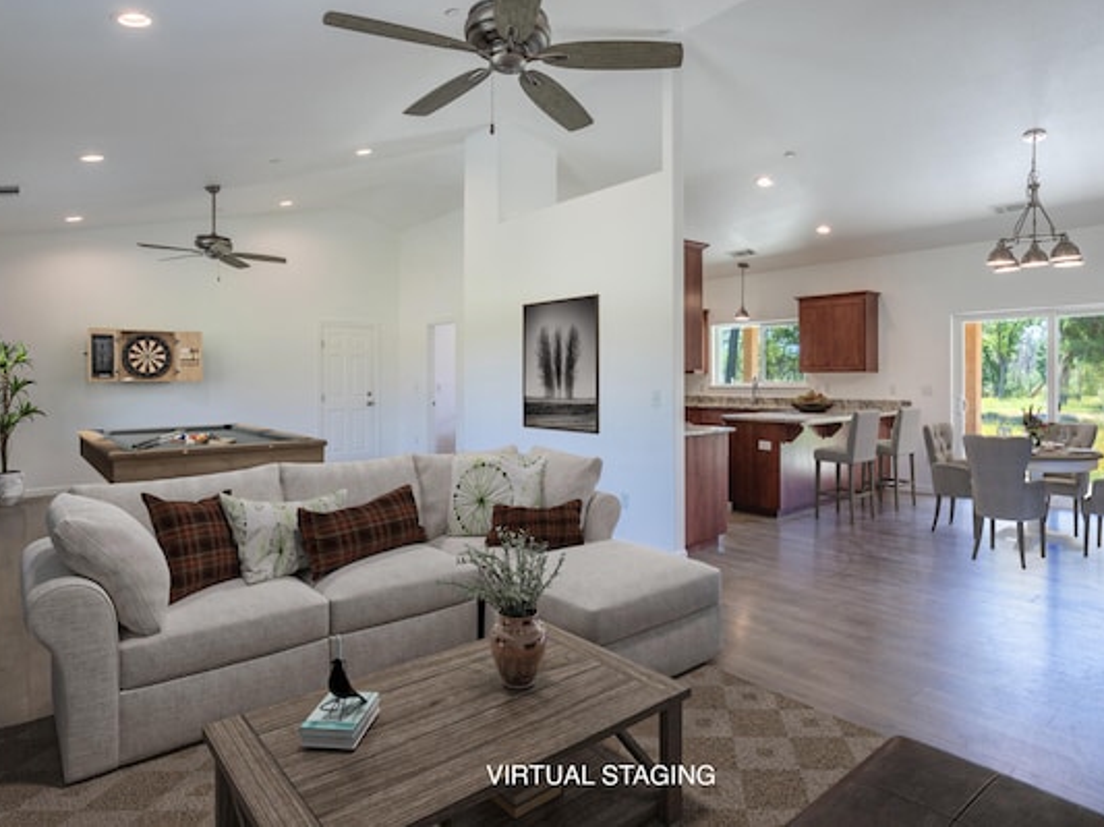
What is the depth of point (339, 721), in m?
1.72
